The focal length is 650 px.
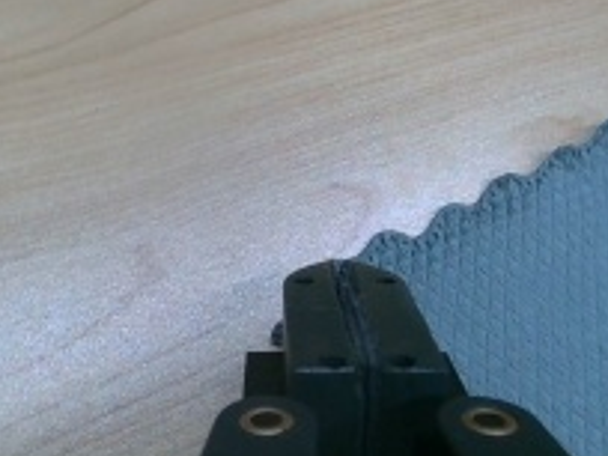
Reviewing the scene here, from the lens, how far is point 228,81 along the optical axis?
0.445 feet

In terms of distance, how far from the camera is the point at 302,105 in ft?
0.445

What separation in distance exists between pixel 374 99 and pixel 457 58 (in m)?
0.023

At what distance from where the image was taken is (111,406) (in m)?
0.103

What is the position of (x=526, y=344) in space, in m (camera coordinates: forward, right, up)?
(0.119, 0.040, -0.021)

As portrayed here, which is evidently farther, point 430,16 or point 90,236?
point 430,16

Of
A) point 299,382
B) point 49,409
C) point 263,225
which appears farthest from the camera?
point 263,225

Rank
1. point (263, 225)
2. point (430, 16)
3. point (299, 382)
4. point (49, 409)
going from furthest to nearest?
point (430, 16), point (263, 225), point (49, 409), point (299, 382)

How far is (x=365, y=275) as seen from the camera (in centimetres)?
9.4

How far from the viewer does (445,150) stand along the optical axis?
13.5 cm

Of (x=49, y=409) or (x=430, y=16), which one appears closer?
(x=49, y=409)

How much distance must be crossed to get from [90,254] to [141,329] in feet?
0.056

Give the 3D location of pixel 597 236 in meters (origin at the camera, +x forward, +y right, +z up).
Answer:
(0.131, 0.058, -0.002)

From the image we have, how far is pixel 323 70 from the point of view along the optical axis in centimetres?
14.0

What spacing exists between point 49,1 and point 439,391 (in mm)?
116

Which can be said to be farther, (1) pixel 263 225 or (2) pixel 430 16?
(2) pixel 430 16

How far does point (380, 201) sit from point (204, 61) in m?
0.047

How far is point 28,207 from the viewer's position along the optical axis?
0.117 m

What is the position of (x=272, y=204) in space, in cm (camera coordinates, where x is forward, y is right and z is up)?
(12.4, -0.6, 0.4)

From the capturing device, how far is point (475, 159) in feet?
0.444

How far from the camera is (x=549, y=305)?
0.123m

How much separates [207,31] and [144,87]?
0.065ft

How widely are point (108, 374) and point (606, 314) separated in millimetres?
92
